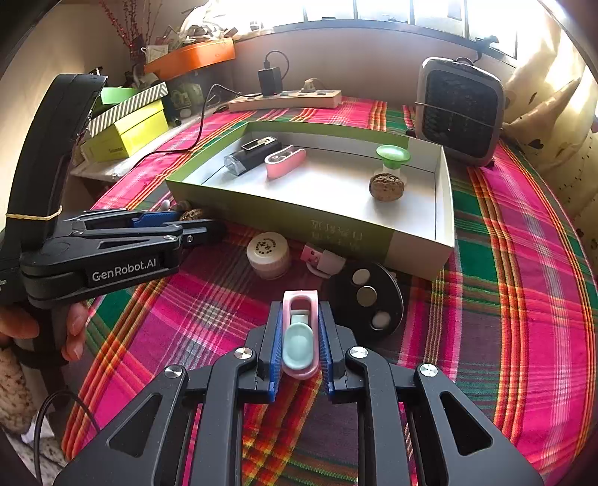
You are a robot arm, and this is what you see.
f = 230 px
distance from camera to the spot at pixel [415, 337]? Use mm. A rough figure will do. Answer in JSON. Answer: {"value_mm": 113}
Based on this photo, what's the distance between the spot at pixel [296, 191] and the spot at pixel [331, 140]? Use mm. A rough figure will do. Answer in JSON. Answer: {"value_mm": 89}
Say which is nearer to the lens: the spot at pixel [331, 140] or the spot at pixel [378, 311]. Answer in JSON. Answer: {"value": "spot at pixel [378, 311]"}
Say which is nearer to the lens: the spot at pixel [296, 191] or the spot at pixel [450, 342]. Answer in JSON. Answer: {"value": "spot at pixel [450, 342]"}
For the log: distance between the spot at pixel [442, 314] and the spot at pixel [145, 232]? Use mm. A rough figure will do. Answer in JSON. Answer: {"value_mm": 181}
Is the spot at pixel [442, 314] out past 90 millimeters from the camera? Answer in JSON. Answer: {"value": true}
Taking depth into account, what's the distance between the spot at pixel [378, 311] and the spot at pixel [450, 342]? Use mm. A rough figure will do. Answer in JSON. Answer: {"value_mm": 56}
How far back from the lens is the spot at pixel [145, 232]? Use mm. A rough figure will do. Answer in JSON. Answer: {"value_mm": 106}
